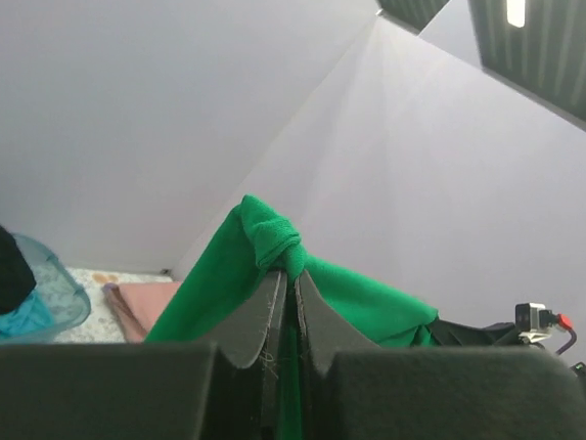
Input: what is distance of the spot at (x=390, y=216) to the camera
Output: 0.962 m
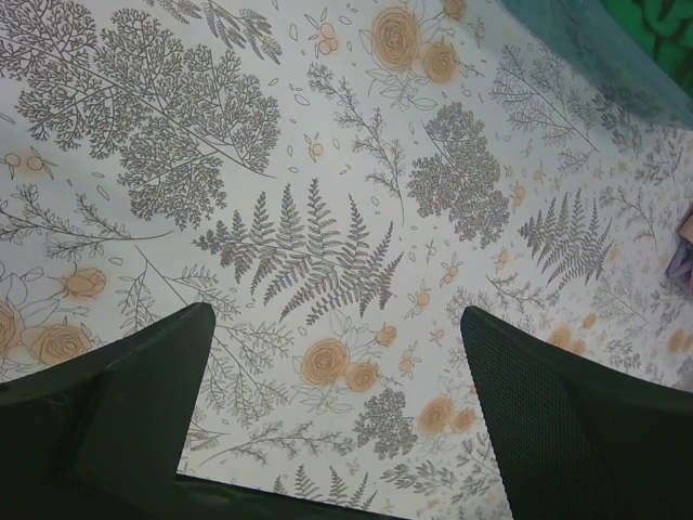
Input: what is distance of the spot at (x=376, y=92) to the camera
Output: 0.289 m
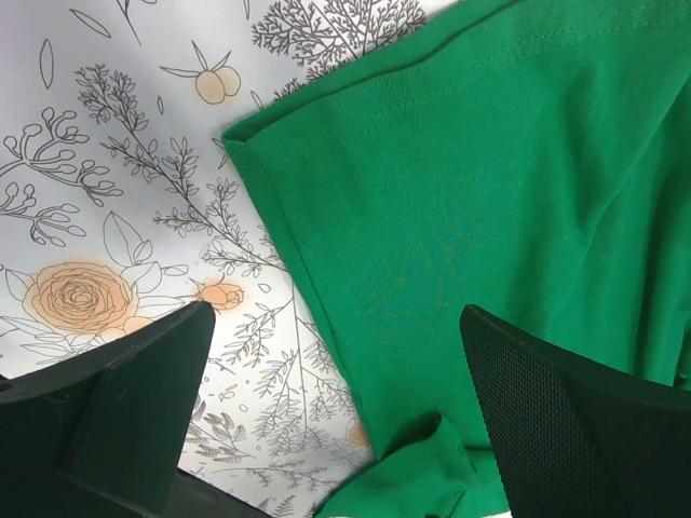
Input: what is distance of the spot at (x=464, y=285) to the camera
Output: 0.236 m
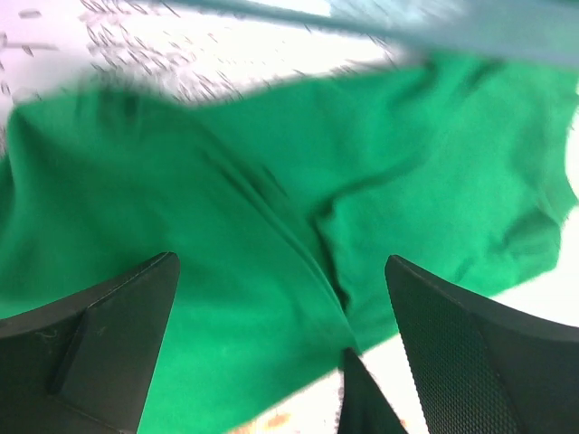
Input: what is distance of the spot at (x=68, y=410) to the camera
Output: 0.077 m
